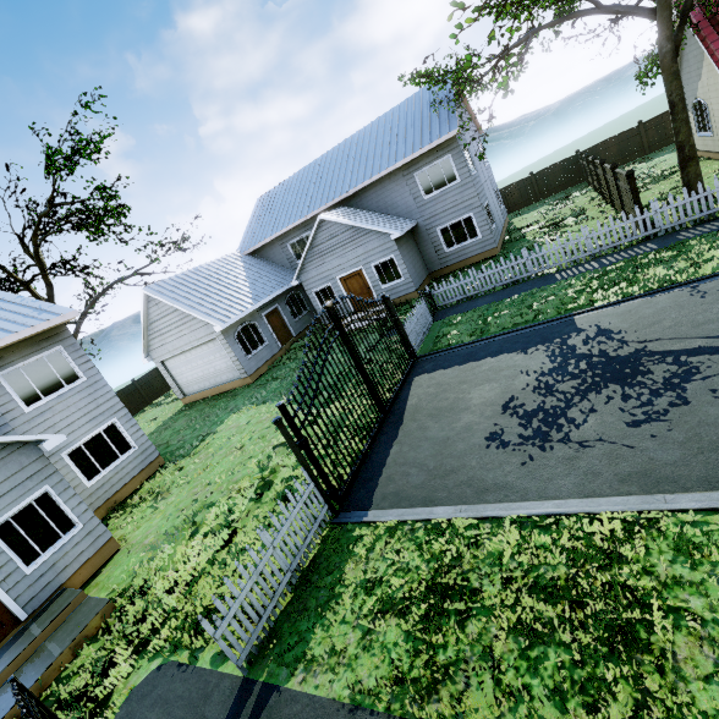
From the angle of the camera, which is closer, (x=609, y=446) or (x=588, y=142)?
(x=609, y=446)

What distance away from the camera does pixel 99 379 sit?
45.2ft

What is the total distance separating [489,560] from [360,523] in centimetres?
267

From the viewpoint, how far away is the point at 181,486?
486 inches

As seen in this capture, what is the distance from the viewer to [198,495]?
11.2m

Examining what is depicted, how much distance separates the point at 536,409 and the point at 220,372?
55.1ft

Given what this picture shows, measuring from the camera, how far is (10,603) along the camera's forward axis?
841 cm

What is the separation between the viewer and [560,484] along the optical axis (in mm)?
6198

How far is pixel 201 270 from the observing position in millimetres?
22300

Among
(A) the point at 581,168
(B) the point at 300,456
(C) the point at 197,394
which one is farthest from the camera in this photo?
(A) the point at 581,168

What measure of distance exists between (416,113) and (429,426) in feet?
62.8

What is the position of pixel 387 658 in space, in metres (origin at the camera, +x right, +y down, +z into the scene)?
(0.34, 3.70, 4.94)

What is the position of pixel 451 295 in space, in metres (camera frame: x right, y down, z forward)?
(4.18, -2.94, 17.76)

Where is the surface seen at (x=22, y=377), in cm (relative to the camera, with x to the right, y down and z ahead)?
(-1045, 53, 1198)

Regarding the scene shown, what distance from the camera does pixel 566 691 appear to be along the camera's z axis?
3891mm

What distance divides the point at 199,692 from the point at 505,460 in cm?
598

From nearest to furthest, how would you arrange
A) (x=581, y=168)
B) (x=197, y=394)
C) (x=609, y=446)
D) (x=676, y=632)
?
(x=676, y=632) → (x=609, y=446) → (x=197, y=394) → (x=581, y=168)

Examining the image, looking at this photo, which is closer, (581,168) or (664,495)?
(664,495)

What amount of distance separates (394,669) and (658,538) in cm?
354

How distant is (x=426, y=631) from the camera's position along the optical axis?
16.3ft

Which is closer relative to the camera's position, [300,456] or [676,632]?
[676,632]

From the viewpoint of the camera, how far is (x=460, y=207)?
1999cm

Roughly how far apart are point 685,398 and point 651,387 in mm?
612
